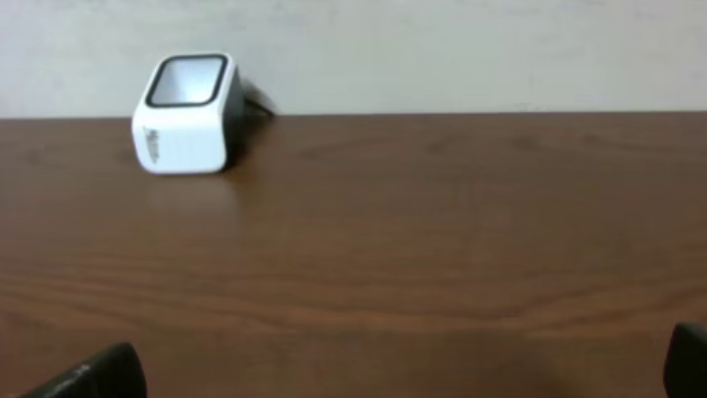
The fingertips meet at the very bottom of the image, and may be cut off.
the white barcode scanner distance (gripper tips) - 44.0 cm
